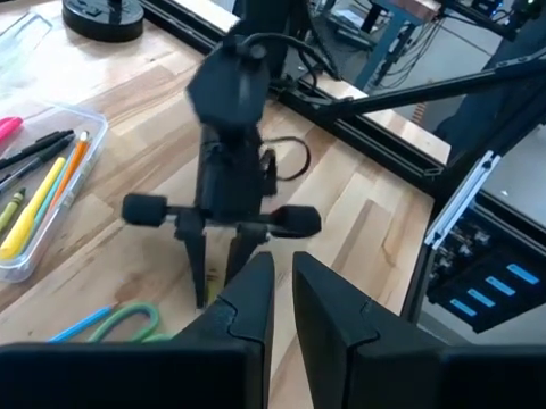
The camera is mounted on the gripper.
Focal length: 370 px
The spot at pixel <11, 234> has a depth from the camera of 33.3 centimetres.
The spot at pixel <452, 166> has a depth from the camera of 56.1 centimetres.
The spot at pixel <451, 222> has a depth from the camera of 52.5 centimetres.
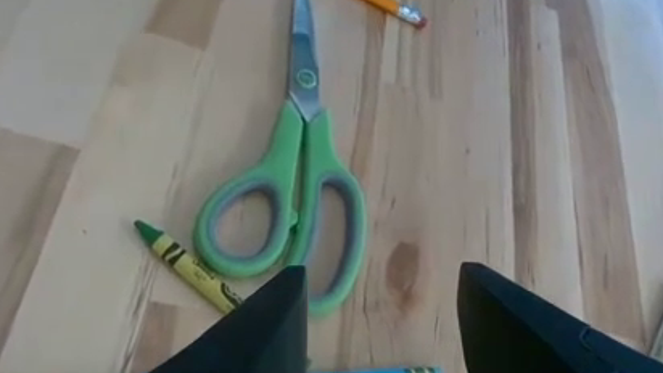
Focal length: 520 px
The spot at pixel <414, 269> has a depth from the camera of 25.5 centimetres.
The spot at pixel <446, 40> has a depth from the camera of 32.5 centimetres.
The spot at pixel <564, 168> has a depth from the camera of 31.9 centimetres.
